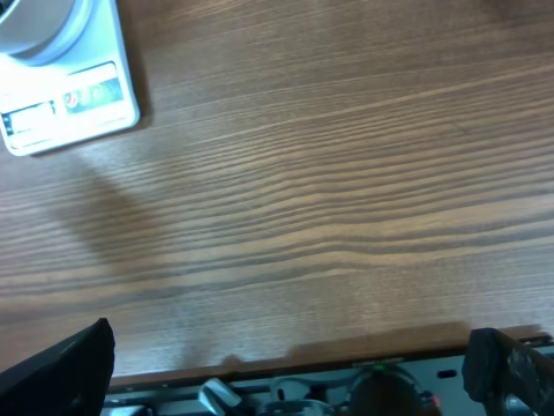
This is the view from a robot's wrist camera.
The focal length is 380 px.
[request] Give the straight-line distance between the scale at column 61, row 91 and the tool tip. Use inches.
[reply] About 15.3 inches.
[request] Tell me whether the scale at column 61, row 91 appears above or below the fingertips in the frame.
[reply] Above.
